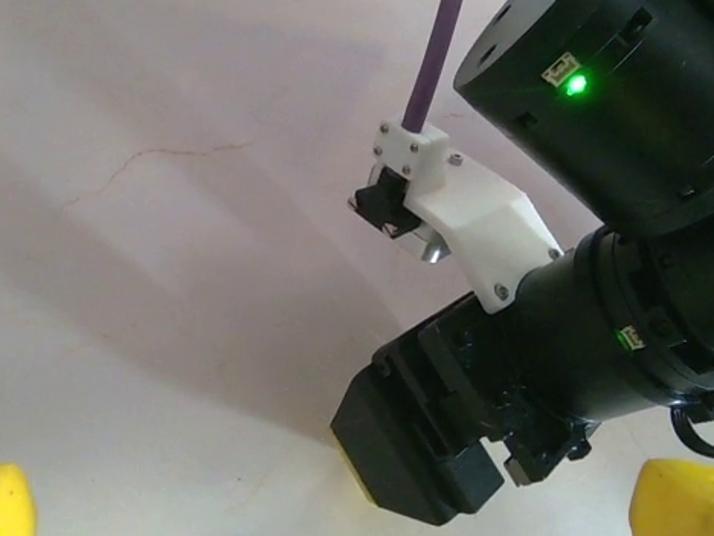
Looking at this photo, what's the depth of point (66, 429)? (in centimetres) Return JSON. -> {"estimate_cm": 22.2}
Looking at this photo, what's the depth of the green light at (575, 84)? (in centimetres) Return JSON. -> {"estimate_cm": 12.9}
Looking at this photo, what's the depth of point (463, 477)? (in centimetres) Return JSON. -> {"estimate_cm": 20.7}
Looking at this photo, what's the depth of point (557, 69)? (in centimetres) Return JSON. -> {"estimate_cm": 12.7}
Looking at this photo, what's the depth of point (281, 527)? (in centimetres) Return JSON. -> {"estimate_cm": 23.7}
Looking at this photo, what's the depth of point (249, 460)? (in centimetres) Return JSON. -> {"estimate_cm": 24.7}
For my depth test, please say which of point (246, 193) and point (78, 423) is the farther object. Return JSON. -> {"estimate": "point (246, 193)"}
